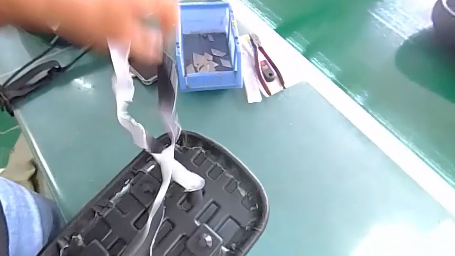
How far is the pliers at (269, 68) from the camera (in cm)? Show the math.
Opposite edges: (250, 33), (277, 93)
True span across the line of sight ≈ 13.6 cm
Span in the image = √((277 − 250)² + (93 − 33)²) = 66 px
Focal length ≈ 290 px
Depth = focal length × true span ÷ span in the image = 290 × 13.6 ÷ 66 = 59.8 cm
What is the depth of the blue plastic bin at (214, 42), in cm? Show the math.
Opposite edges: (209, 1), (209, 90)
True span across the line of sight ≈ 17.6 cm
Span in the image = 90 − 1 = 89 px
Depth = focal length × true span ÷ span in the image = 290 × 17.6 ÷ 89 = 57.3 cm
